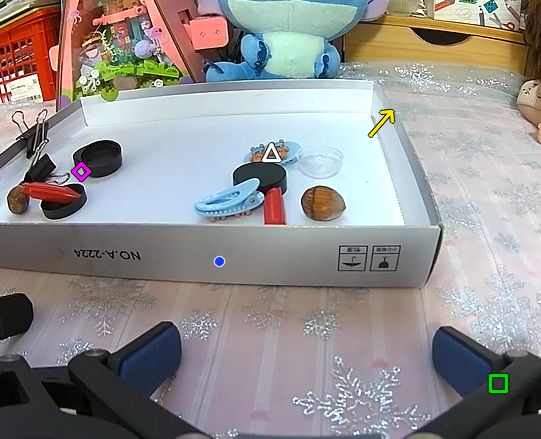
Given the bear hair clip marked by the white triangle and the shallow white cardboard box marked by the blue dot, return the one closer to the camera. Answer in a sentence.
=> Pretty sure it's the shallow white cardboard box.
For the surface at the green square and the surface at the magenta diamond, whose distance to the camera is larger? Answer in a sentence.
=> The surface at the magenta diamond lies farther out.
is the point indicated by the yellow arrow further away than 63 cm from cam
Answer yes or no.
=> No.
